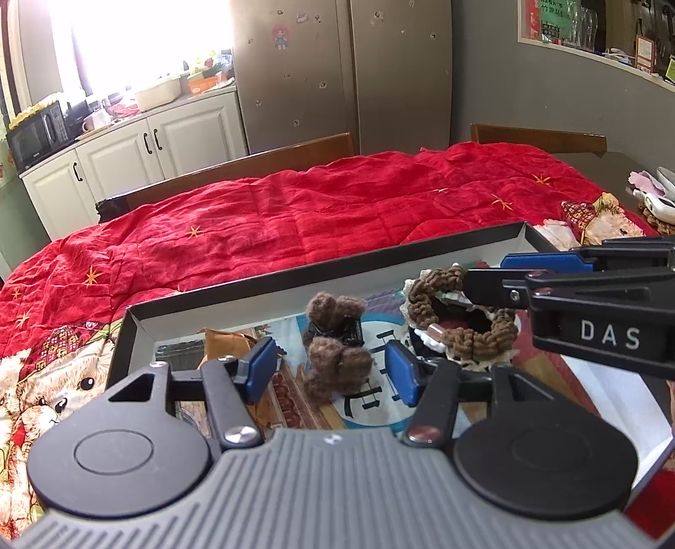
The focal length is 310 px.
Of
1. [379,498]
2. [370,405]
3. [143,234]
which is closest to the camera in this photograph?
[379,498]

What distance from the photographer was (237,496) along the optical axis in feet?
0.131

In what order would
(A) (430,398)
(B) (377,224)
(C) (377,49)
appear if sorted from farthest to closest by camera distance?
(C) (377,49) > (B) (377,224) > (A) (430,398)

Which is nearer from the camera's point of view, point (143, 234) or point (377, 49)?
point (143, 234)

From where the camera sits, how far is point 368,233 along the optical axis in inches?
11.52

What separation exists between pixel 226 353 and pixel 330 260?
94 mm

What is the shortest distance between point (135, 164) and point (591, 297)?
5.703ft

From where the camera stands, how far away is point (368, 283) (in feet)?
0.726

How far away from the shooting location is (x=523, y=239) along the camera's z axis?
233 mm

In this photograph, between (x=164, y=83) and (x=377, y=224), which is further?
(x=164, y=83)

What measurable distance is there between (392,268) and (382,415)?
10.3cm

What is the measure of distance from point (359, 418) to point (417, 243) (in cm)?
12.6

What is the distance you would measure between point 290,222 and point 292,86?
96.3 cm

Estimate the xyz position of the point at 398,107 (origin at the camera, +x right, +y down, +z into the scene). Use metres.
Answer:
(0.271, -0.679, 1.179)

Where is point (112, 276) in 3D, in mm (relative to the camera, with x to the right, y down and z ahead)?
(-233, 9, 270)

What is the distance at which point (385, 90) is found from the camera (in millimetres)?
1121

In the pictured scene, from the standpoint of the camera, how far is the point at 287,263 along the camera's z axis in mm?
270

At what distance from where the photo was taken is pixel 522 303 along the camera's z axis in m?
0.117

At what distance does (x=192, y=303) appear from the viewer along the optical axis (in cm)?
19.9

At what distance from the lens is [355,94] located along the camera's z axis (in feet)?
3.629

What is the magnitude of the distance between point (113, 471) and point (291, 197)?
0.342m

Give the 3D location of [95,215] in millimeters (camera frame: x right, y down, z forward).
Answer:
(-1339, -300, 1372)
